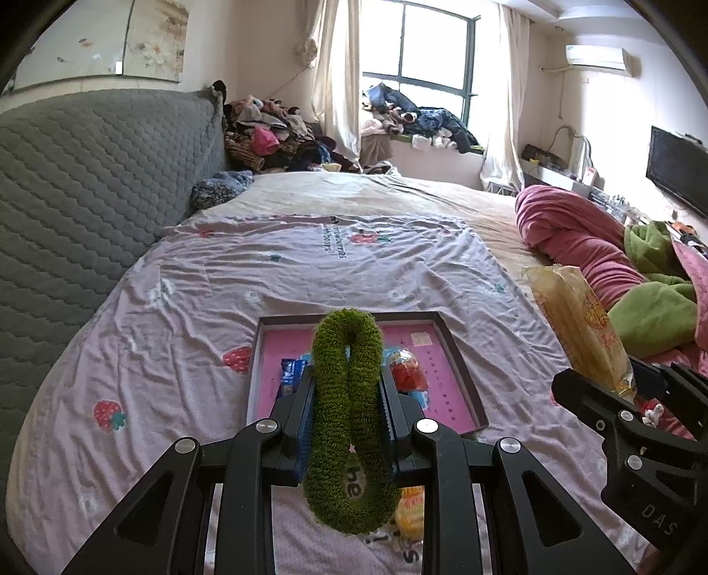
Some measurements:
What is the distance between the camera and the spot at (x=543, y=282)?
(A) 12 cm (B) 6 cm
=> A
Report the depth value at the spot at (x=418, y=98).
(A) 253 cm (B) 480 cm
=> A
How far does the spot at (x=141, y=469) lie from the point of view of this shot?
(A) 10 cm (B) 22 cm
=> B
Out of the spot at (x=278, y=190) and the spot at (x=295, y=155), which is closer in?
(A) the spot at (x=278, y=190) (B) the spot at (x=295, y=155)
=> A
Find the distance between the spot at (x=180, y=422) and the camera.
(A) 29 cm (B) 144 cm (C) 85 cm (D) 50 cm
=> A
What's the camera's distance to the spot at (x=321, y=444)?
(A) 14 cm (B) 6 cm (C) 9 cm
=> C
